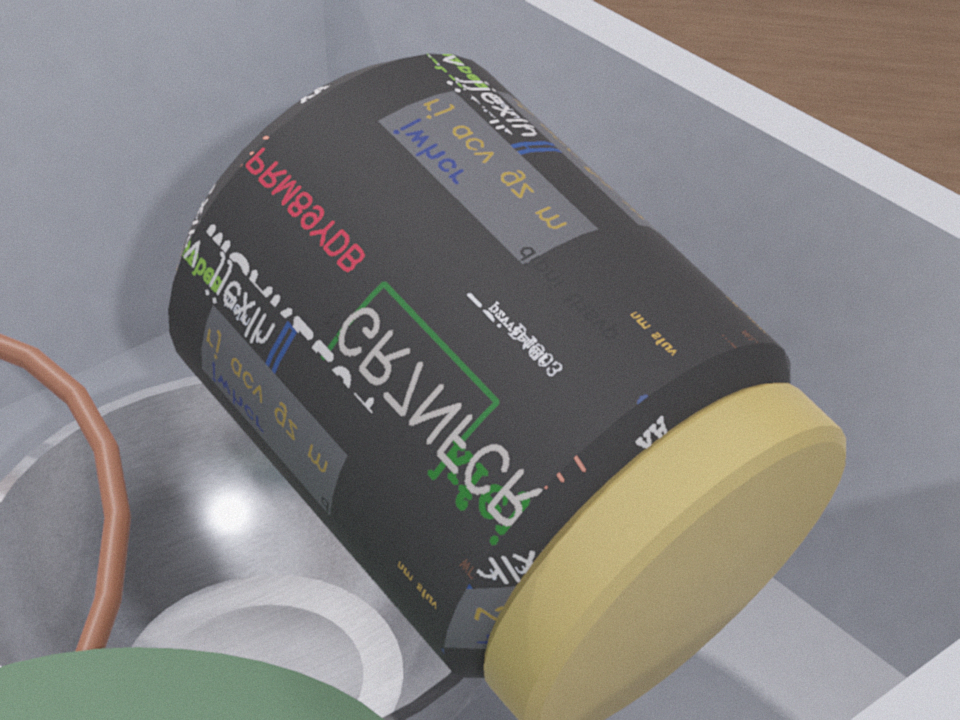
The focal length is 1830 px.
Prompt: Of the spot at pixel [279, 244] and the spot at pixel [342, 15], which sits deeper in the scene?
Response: The spot at pixel [342, 15].

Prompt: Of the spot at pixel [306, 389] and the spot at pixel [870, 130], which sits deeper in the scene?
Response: The spot at pixel [870, 130].

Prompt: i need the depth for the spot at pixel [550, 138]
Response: Approximately 13.7 inches.

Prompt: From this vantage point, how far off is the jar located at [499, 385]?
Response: Approximately 12.1 inches.

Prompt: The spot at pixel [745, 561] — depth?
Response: Approximately 13.3 inches.

